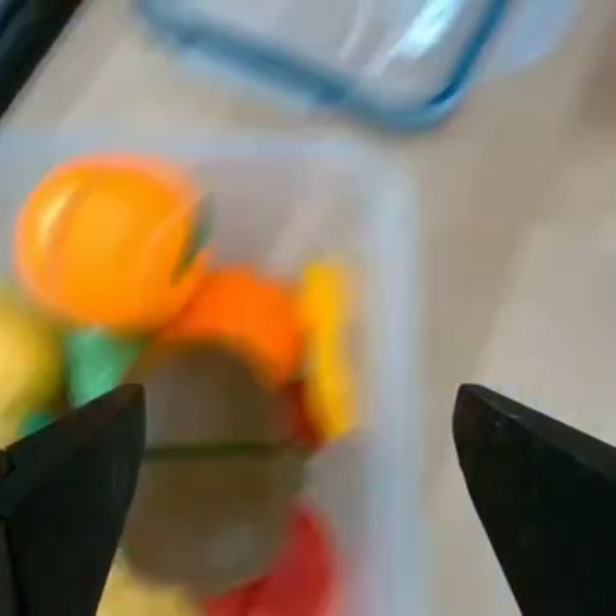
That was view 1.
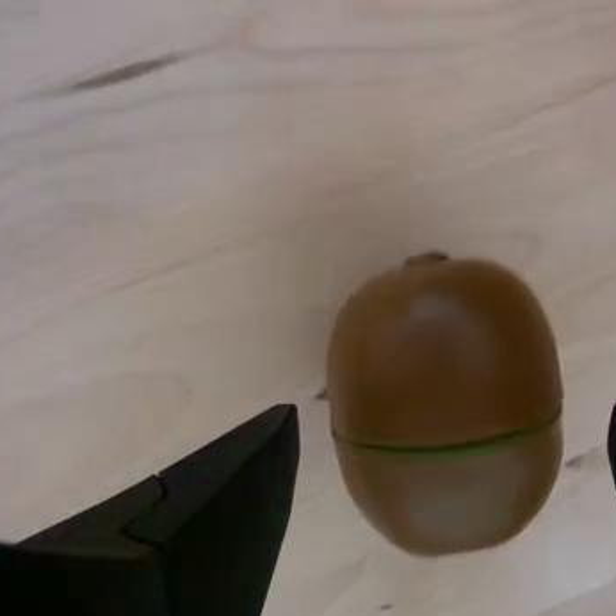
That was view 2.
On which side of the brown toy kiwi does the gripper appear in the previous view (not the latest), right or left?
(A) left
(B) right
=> B
